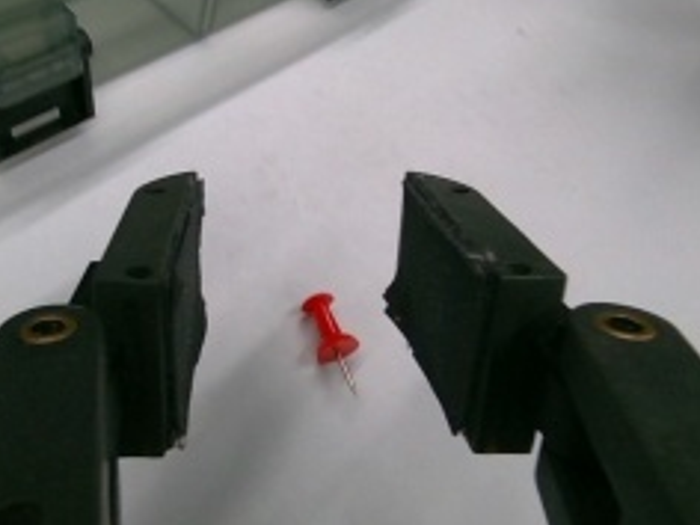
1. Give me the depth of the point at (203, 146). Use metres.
0.157 m
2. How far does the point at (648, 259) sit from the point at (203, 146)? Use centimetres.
12.3 cm
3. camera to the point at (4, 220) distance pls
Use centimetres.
12.9 cm
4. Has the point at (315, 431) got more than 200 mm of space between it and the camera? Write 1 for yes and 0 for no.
0
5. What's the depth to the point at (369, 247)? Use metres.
0.156 m
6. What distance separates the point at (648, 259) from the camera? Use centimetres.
18.6 cm
